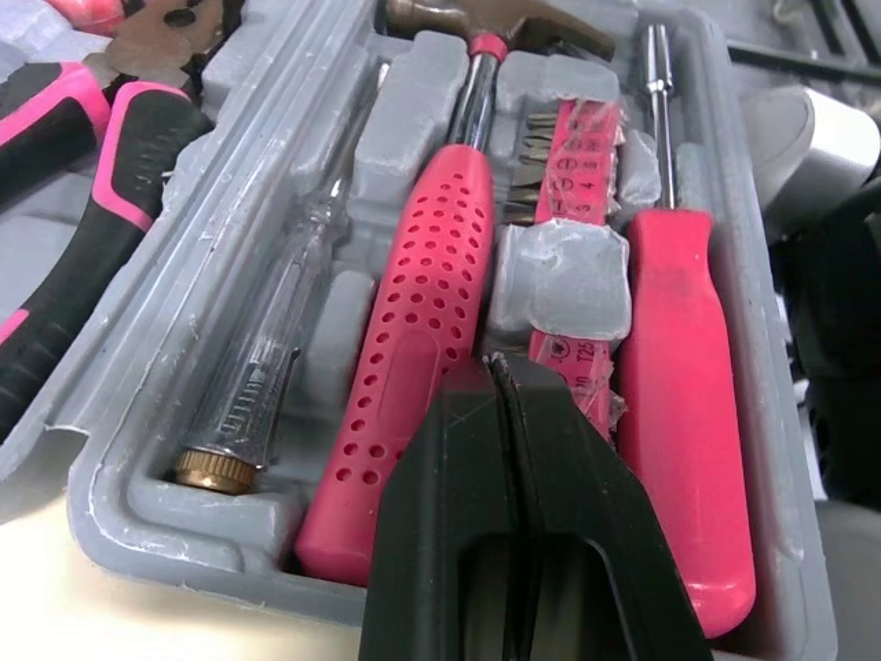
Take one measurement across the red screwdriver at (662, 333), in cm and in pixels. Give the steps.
Real size ≈ 2.0 cm
Opposite edges: (628, 337), (725, 326)
Apparent size = √((725 − 628)² + (337 − 326)²) = 98 px
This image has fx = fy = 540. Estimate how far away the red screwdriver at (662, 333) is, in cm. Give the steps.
Depth = focal length × real size ÷ apparent size = 540 × 2.0 ÷ 98 = 11.0 cm
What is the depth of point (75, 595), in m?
0.09
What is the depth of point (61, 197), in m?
0.13
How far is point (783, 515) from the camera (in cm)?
9.2
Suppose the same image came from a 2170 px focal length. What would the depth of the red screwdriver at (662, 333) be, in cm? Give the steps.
Depth = focal length × real size ÷ apparent size = 2170 × 2.0 ÷ 98 = 44.3 cm
